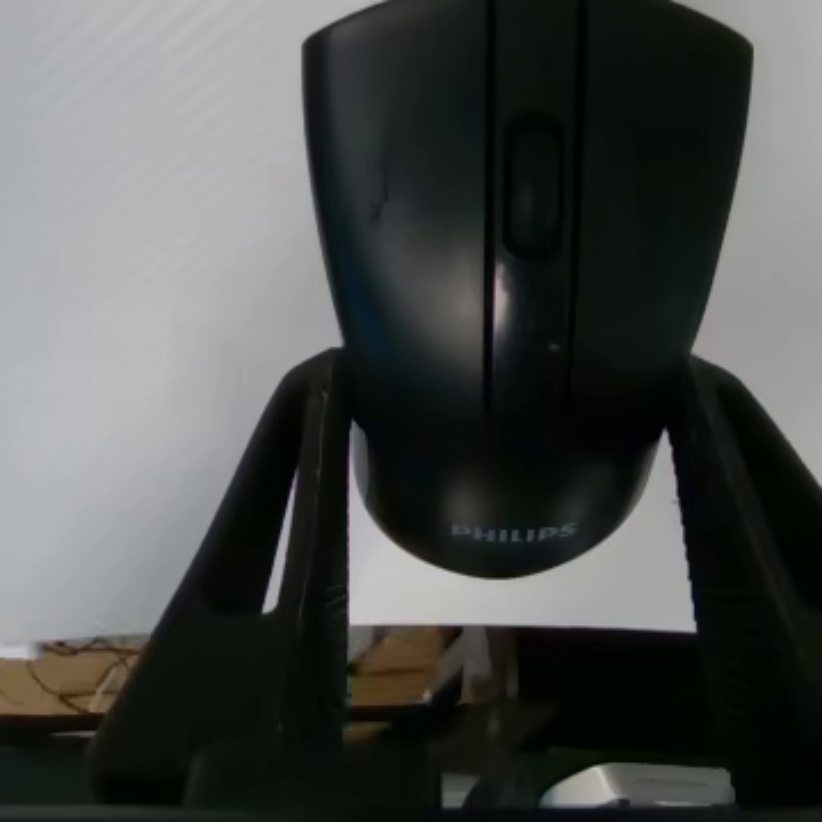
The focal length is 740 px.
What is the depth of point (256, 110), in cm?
21.1
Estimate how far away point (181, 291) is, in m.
0.24
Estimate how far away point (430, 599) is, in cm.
32.9
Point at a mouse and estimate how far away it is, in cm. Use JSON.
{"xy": [524, 124], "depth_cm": 9.0}
